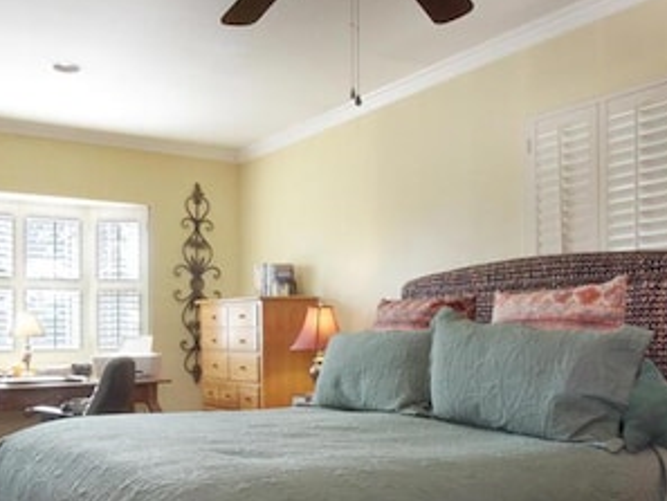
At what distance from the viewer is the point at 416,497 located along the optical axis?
5.93 ft

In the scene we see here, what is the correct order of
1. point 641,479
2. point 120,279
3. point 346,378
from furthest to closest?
1. point 120,279
2. point 346,378
3. point 641,479

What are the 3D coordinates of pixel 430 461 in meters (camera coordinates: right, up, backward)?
(0.26, -0.57, -2.02)

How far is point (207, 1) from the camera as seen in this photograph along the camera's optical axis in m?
3.51

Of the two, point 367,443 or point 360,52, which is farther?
point 360,52

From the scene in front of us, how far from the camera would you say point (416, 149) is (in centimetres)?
451

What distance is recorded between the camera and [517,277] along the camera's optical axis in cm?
355

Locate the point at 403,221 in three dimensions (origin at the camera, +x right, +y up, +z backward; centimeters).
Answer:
(41, 16, -457)

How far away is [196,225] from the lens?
6.08 meters

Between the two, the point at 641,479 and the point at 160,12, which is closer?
the point at 641,479

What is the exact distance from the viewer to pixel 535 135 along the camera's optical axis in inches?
148

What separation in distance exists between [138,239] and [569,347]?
4097mm

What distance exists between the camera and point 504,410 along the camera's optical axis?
261cm

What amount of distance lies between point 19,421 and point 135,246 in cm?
155

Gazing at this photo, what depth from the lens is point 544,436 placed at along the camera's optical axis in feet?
7.96

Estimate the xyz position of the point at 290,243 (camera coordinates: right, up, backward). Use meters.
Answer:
(-0.31, 0.03, -5.62)

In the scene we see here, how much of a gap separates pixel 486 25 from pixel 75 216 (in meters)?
3.37

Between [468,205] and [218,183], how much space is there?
8.84ft

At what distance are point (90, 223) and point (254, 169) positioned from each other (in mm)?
1322

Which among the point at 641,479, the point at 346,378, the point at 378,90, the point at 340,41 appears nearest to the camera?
the point at 641,479

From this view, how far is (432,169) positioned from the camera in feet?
14.4

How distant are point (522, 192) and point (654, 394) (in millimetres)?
1564

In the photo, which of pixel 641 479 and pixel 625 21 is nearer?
pixel 641 479
